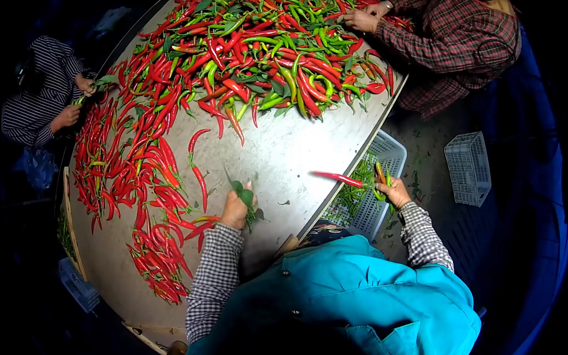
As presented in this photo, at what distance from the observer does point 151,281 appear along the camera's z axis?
53.2 cm

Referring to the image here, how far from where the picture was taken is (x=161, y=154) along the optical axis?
1.768 ft

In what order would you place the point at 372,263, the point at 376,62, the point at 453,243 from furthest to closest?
the point at 453,243 → the point at 376,62 → the point at 372,263

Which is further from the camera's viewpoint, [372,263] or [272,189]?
[272,189]

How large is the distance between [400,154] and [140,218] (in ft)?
4.38

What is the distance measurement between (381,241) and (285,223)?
3.629ft

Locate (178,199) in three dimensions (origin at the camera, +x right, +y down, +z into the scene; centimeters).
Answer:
(-33.3, 7.0, 54.2)

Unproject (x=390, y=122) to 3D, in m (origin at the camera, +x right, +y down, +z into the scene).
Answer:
(0.866, -0.447, 1.345)

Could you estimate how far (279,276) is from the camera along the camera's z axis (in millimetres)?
275

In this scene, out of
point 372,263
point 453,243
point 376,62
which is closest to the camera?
point 372,263

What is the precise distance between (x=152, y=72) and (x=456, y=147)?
206.7 cm

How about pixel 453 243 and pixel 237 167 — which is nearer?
pixel 237 167

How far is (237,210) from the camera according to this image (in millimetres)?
407

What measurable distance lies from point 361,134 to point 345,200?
77.4cm

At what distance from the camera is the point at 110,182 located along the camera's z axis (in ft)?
1.84

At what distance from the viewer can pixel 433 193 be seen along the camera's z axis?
4.371 ft

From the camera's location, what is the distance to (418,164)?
52.50 inches

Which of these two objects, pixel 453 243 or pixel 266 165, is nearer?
pixel 266 165

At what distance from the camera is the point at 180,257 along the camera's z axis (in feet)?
1.78

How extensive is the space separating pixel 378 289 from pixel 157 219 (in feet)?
2.19

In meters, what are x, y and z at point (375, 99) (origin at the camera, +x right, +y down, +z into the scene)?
(0.298, -0.256, 0.541)

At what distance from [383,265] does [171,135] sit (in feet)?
2.21

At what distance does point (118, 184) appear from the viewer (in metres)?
0.51
